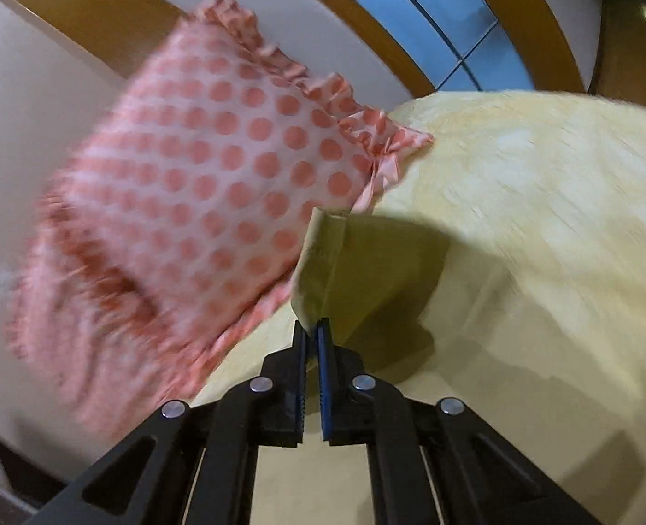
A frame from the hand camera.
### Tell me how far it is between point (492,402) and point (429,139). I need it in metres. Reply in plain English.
They're about 0.266 meters apart.

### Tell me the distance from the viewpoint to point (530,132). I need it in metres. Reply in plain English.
About 0.174 meters from the camera.

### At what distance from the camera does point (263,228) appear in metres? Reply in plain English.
0.294 meters.

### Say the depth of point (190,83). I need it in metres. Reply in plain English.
About 0.259 meters.

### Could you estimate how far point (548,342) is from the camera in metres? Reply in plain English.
Somewhere near 0.100 meters.

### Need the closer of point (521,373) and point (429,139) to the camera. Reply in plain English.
Point (521,373), I think.

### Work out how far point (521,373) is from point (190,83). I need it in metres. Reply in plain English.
About 0.393 meters.

